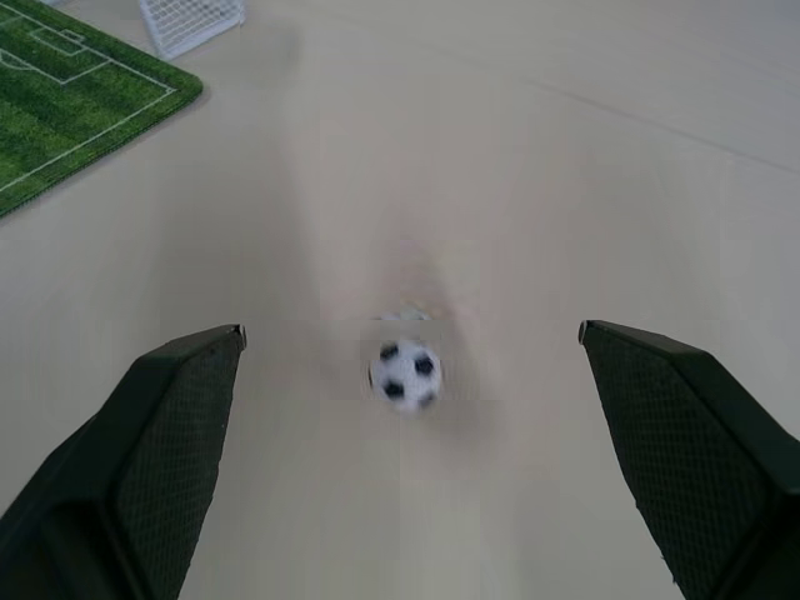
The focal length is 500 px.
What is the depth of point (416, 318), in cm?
18.5
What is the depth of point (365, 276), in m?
0.197
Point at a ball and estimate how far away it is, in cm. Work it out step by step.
Position in the image: (406, 369)
Edges: (380, 352), (437, 397)
Span in the image = √((437 - 380)² + (397 - 352)²) = 73 px
Real span ≈ 2.5 cm
Depth = focal length × real span / span in the image = 500 × 2.5 / 73 = 17.1 cm
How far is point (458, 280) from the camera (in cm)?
19.7
